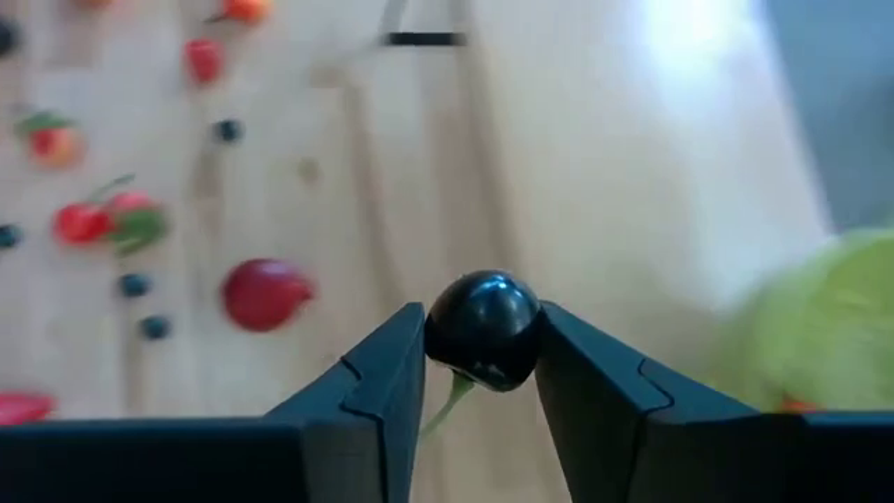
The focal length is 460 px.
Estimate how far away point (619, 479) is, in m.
0.069
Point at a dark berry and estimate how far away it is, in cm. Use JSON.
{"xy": [134, 284], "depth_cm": 28.6}
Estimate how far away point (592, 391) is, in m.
0.076
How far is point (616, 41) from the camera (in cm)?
24.4
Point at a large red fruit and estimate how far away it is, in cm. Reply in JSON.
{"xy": [266, 291], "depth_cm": 27.5}
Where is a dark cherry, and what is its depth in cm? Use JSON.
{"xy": [482, 337], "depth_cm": 9.1}
